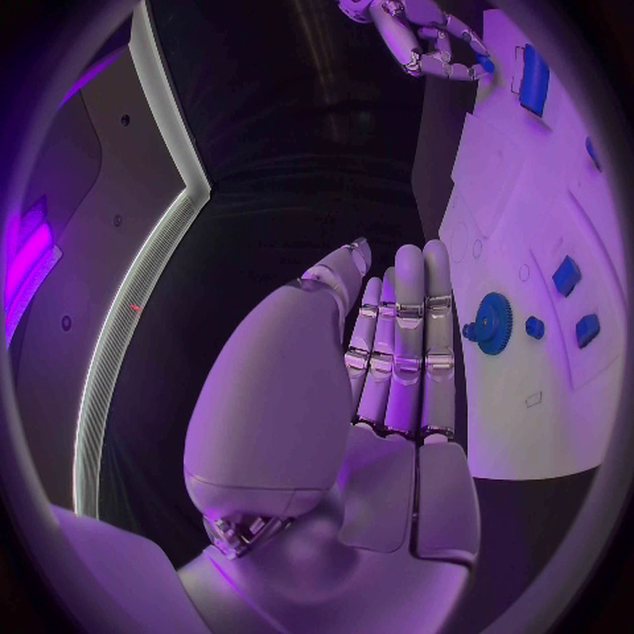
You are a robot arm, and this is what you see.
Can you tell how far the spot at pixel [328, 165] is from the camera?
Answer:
996 mm
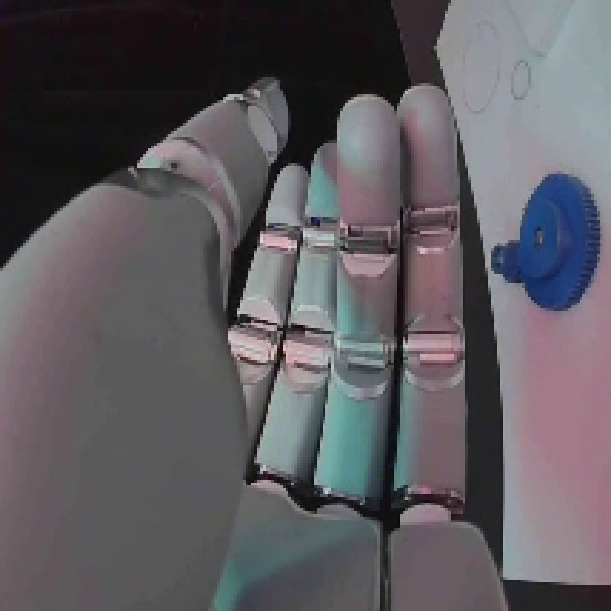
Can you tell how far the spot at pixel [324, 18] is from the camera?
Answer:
858 mm
